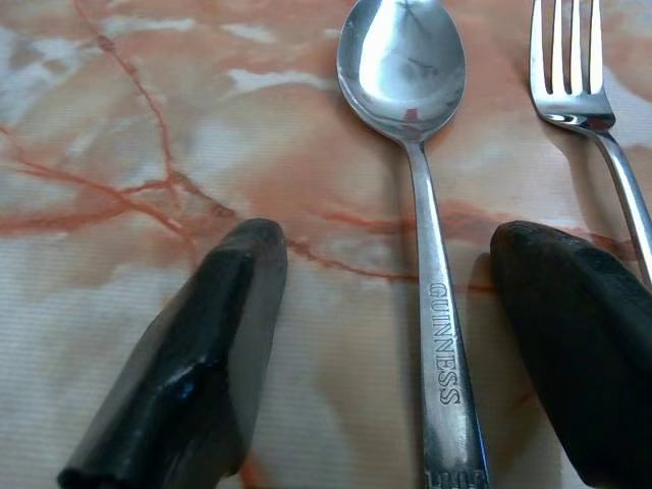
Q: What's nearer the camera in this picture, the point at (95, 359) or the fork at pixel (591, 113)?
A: Should be the point at (95, 359).
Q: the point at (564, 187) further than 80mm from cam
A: Yes
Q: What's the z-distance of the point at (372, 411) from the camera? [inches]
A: It's 3.4in away.
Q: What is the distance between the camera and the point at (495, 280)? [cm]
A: That's 10.0cm.
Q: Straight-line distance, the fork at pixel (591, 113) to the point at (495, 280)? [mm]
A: The distance is about 67mm.
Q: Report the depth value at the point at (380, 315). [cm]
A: The depth is 9.6cm.
